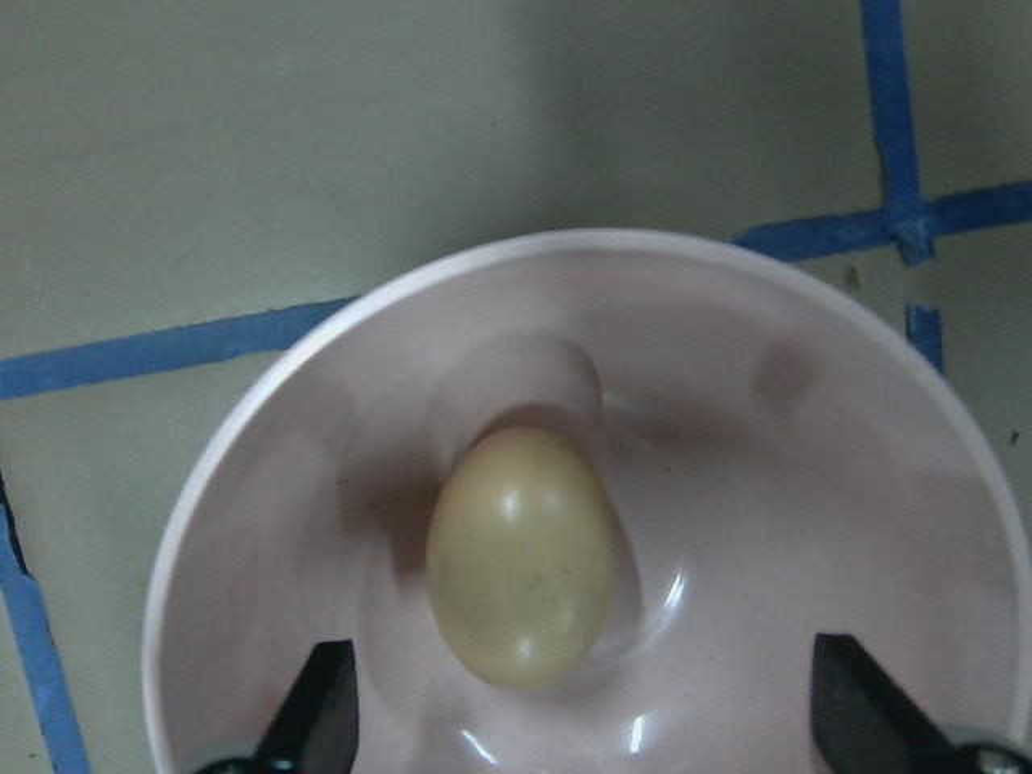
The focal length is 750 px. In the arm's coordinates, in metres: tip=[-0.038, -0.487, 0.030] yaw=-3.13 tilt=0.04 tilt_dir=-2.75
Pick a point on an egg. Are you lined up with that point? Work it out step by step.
Egg: at (521, 540)
Spot straight below the gripper: (578, 657)
Gap right in the image ≈ -0.012 m
Gap up in the image ≈ 0.027 m
Image right, in the arm's axes = (cos(yaw), sin(yaw)) = (cos(-3.13), sin(-3.13)) = (-1.000, -0.012)
Image up, in the arm's axes = (-sin(yaw), cos(yaw)) = (0.012, -1.000)
Move = gap right × image right + gap up × image up = -0.012 × (-1.000, -0.012) + 0.027 × (0.012, -1.000) = (0.012, -0.027) m
New position = tip + move = (-0.038, -0.487) + (0.012, -0.027) = (-0.026, -0.514) m
Distance to move = √(0.012² + (-0.027)²) = 0.030 m
Lined up (within 0.02 m)? 0.030 ≥ 0.02, so no
